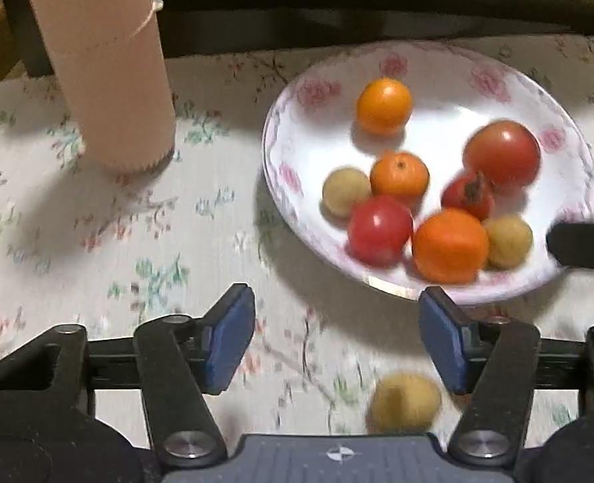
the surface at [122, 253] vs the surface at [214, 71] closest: the surface at [122, 253]
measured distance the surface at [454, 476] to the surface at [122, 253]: 23.0 cm
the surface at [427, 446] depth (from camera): 6.3 cm
